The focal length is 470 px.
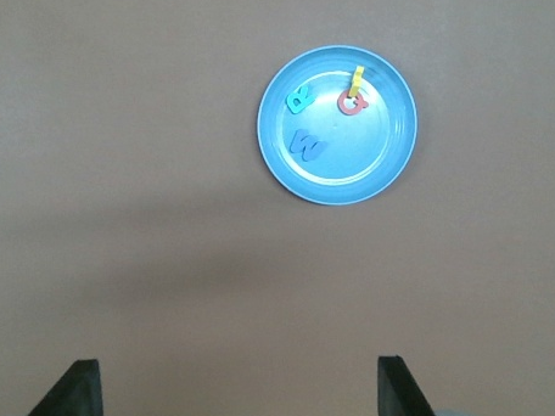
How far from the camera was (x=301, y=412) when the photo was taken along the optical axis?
68.0cm

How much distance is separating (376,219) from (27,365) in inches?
21.28

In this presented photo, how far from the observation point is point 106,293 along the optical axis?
25.86 inches

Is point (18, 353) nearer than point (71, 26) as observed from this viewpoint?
No

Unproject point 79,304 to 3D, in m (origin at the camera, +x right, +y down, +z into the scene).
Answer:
(-0.278, 0.136, 0.661)

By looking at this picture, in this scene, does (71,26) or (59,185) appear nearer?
(71,26)

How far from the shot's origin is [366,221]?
0.627 m

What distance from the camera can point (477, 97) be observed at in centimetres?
59.4

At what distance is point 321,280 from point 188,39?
1.187ft

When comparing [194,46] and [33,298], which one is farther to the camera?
[33,298]

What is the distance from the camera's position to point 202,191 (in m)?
0.626

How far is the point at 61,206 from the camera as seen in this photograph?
636 millimetres

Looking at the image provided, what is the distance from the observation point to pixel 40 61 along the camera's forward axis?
60.0 centimetres

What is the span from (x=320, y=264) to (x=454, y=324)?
20.2 cm

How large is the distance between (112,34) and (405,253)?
478mm

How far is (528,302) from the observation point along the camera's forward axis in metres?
0.642

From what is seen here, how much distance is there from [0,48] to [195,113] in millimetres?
269

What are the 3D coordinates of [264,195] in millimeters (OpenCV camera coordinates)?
(-17, -17, 625)

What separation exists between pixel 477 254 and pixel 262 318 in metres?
0.303

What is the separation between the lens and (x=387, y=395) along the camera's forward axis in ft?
0.459

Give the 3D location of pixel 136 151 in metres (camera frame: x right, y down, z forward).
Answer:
(-0.186, -0.075, 0.619)
